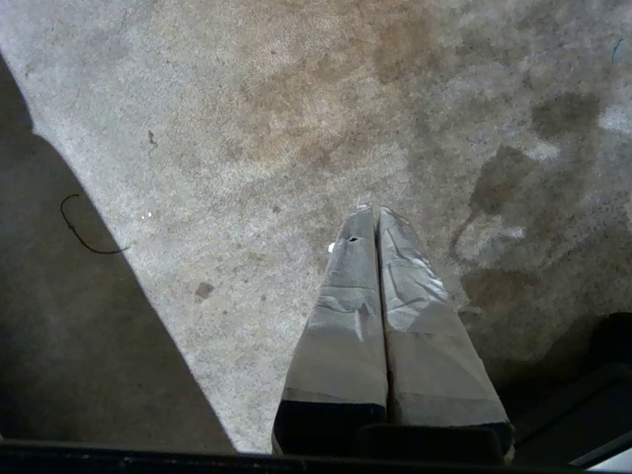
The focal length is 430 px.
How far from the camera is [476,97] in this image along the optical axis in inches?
18.42

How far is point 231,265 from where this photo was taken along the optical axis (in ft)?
1.714

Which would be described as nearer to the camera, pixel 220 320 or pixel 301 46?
pixel 301 46

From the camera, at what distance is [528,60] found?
45.7 cm

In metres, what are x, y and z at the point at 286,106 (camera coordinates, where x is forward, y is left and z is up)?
(0.486, 0.033, 0.147)

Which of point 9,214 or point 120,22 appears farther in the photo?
point 9,214

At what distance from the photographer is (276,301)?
526mm

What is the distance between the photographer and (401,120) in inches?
18.85

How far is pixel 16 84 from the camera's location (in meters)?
0.507

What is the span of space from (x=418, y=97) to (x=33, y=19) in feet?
1.445

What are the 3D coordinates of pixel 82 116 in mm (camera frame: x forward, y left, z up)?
(506, 271, 139)

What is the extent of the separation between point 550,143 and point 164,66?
44.5cm

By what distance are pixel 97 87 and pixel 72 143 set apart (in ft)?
0.237

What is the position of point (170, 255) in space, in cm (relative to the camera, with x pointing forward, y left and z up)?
(52.6, 17.8, -2.2)

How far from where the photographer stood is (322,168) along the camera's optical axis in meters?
0.495

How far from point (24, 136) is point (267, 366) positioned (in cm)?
40.1

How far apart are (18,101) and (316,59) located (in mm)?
351

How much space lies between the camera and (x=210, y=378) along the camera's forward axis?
55.1cm

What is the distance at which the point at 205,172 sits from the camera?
0.505 m

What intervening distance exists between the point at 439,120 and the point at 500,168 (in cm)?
9.0
